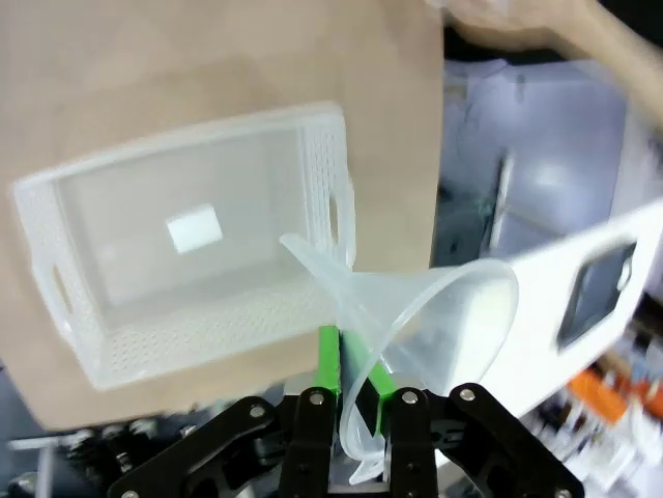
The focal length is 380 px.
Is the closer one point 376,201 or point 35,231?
point 35,231

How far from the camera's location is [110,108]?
0.290 metres

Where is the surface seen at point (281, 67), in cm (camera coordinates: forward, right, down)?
(34.6, -5.2, -18.6)

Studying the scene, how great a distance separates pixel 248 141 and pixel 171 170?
0.082 metres

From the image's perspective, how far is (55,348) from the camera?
1.120ft

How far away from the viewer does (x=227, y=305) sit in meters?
0.422

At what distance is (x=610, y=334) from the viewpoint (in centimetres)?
112.5

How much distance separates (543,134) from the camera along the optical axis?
6.160 ft

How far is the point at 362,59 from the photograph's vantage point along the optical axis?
1.236ft

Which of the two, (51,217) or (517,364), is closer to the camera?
(51,217)

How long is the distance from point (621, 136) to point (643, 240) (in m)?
1.955

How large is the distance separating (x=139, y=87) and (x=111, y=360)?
0.902 ft

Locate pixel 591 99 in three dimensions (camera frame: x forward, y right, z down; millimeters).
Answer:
(1956, 1720, -1030)

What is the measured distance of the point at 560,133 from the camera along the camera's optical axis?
1943 mm

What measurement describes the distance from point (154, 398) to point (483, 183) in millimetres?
1805

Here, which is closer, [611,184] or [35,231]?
[35,231]

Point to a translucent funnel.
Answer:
[414,323]

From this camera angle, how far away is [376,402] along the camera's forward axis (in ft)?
0.372
